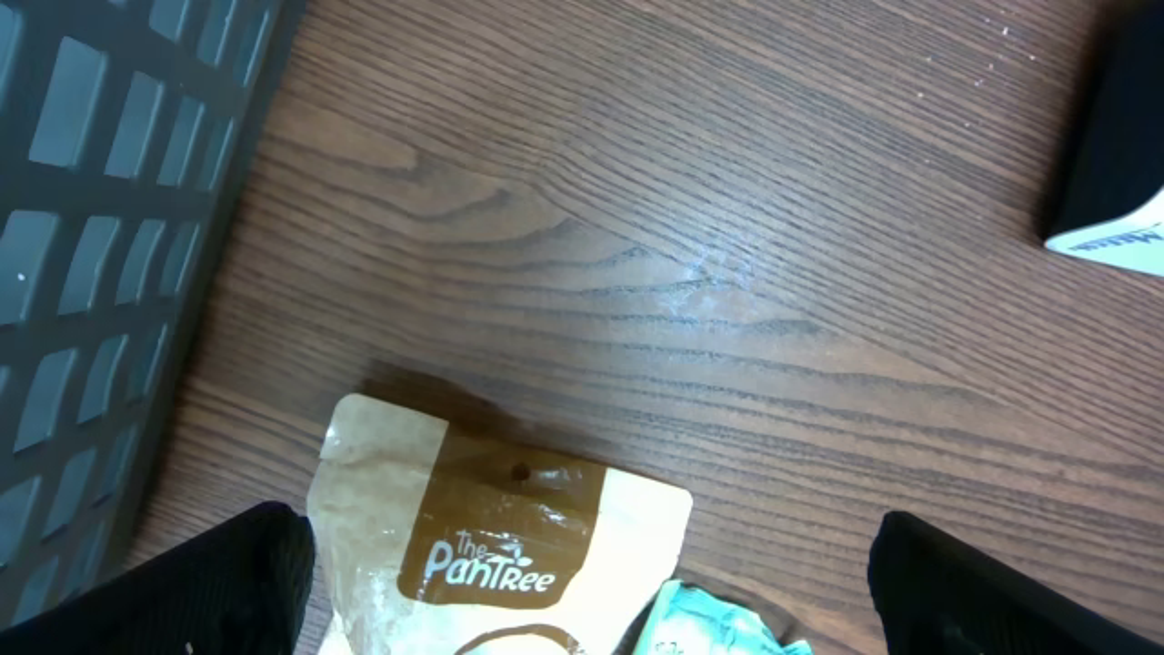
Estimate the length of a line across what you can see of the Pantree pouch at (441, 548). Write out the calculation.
Physical size ~ 14.3 cm
Edges: (308, 510), (643, 607)
Size in pixels = sqrt((643 - 308)**2 + (607 - 510)**2) = 349 px
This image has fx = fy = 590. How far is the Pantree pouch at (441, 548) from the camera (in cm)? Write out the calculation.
Depth = focal length * physical size / size in pixels = 590 * 14.3 / 349 = 24.2 cm
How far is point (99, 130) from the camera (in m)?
0.134
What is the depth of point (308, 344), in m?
0.247
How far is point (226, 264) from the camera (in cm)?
24.2
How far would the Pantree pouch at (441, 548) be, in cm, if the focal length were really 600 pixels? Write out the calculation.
Depth = focal length * physical size / size in pixels = 600 * 14.3 / 349 = 24.6 cm
